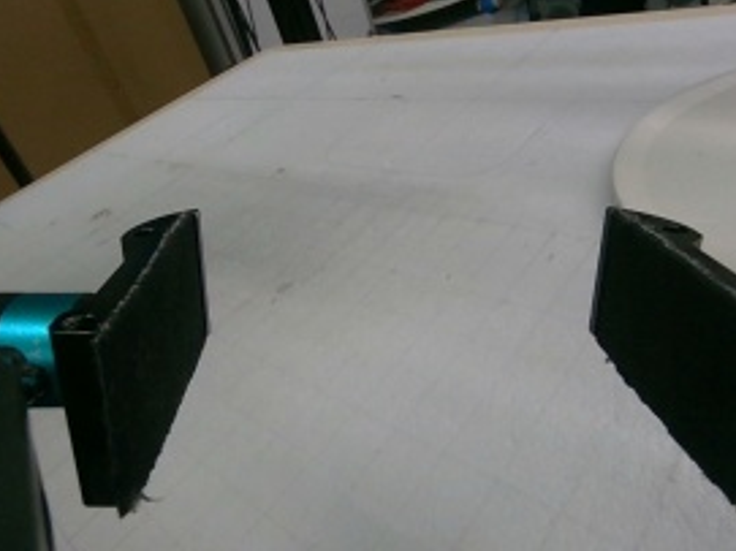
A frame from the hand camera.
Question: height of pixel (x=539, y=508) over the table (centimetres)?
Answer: 0.0

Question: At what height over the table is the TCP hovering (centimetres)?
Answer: 10.0

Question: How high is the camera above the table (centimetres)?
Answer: 16.3

